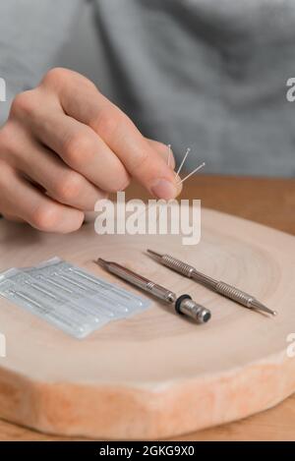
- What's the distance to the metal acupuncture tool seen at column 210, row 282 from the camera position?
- 0.502 m
